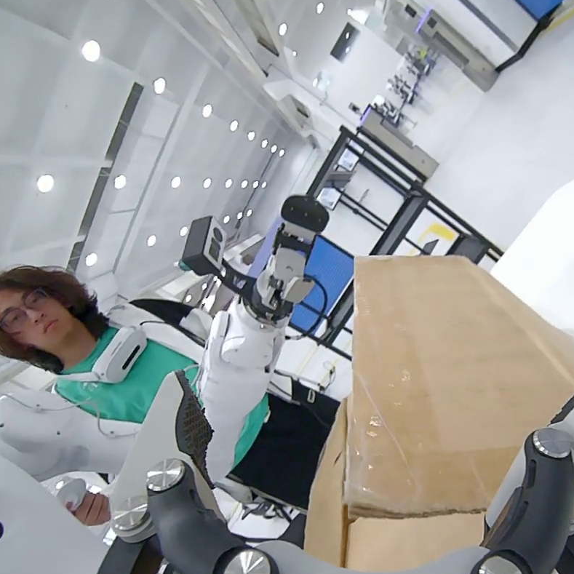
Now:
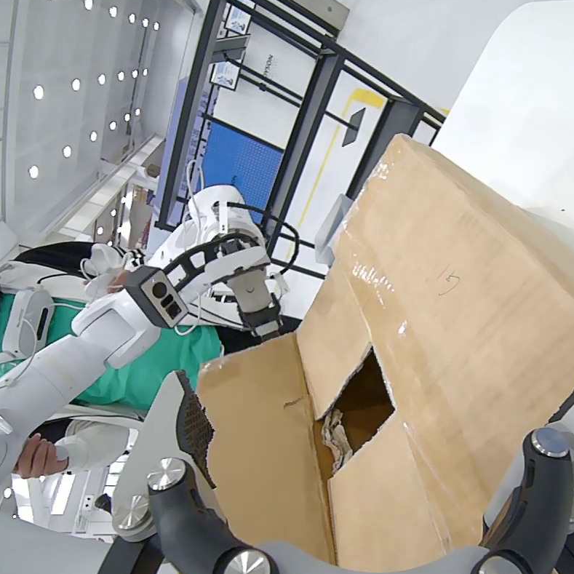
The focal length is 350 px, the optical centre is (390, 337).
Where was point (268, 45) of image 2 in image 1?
[368, 181]
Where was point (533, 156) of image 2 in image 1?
[571, 290]
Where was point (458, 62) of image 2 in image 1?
[522, 213]
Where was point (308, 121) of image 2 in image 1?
[388, 243]
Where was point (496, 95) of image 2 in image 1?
[546, 242]
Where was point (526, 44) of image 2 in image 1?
[573, 207]
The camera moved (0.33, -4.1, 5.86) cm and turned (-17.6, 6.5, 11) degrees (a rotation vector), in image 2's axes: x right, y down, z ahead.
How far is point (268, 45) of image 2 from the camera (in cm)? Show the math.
Match in image 1: (368, 181)
Lens distortion: too large to triangulate
Depth: about 281.3 cm
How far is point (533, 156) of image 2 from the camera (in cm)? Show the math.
Match in image 1: (571, 290)
Lens distortion: too large to triangulate
Depth: about 37.0 cm
